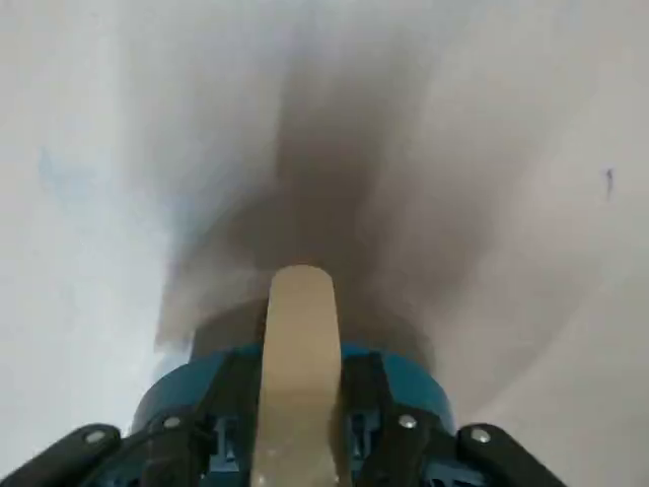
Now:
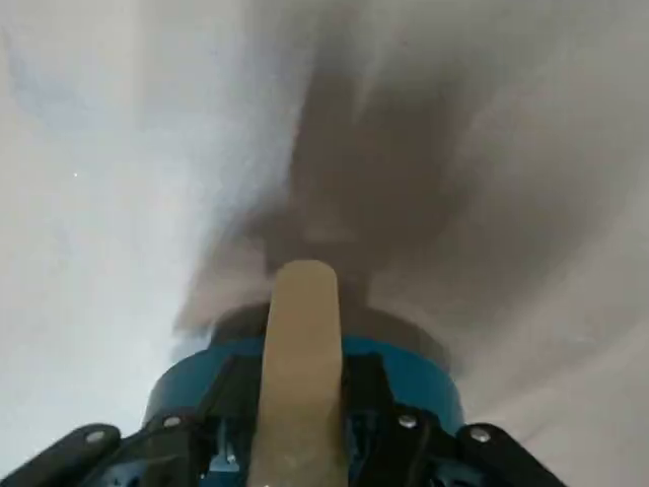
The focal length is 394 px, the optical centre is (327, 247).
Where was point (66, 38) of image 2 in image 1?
[89, 140]
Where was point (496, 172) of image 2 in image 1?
[430, 211]
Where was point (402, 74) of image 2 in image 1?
[348, 146]
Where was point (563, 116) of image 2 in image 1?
[470, 165]
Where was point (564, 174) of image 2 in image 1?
[480, 207]
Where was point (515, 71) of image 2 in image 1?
[430, 138]
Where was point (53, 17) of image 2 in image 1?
[81, 127]
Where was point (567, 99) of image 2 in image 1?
[470, 154]
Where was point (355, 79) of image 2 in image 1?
[314, 153]
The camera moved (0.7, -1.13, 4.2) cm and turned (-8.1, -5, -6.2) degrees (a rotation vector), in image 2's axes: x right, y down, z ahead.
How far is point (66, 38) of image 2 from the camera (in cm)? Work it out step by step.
Match in image 1: (89, 140)
Lens distortion: small
Corrected for the turn = (89, 140) rotated by (8.1, 5, 6.2) degrees = (138, 60)
Disparity in x = 138 - 66 = 72 px
Pixels from centre = 138 - 327 = -189 px
Depth = (focal length * move right - pixels from centre * move ahead) / disparity = (394 * 0.7 - (-189) * 4.2) / 72 = (275.8 - (-793.8)) / 72 = 1069.6 / 72 = 14.9 cm
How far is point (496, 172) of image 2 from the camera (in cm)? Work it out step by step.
Match in image 1: (430, 211)
Lens distortion: small
Corrected for the turn = (430, 211) rotated by (8.1, 5, 6.2) degrees = (477, 166)
Disparity in x = 477 - 496 = -19 px
Pixels from centre = 477 - 327 = 150 px
Depth = (focal length * move right - pixels from centre * move ahead) / disparity = (394 * 0.7 - 150 * 4.2) / (-19) = (275.8 - 630) / (-19) = -354.2 / (-19) = 18.6 cm
